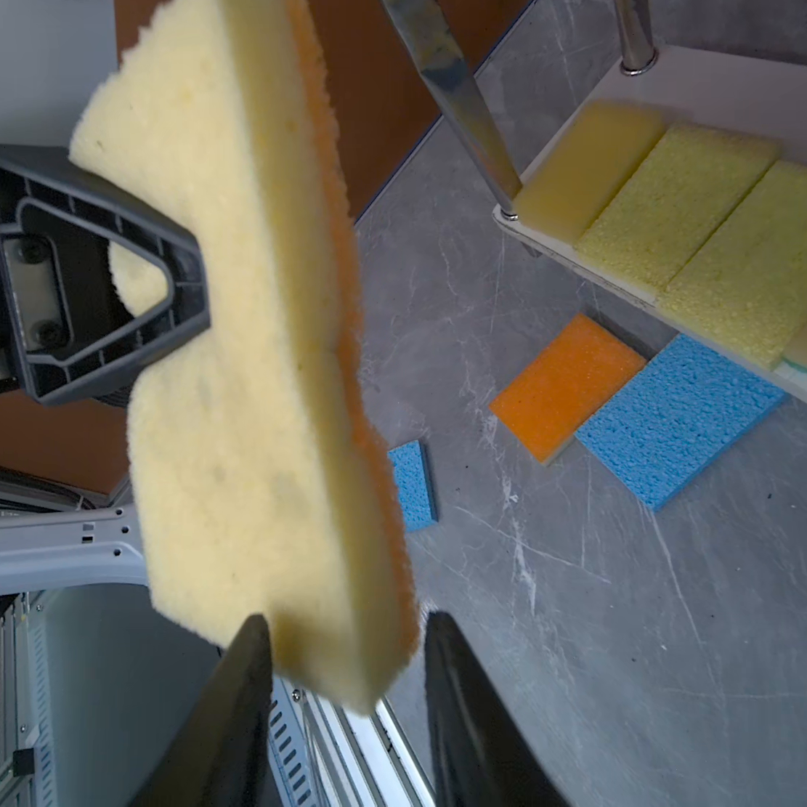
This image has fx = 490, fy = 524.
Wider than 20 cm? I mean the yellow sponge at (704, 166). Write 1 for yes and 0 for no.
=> 0
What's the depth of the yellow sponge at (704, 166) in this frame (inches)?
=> ~14.1 in
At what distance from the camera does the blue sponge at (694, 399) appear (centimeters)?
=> ~36.4 cm
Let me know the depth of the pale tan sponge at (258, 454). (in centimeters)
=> ~9.9 cm
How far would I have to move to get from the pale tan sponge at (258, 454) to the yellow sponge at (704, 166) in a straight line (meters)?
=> ~0.411 m
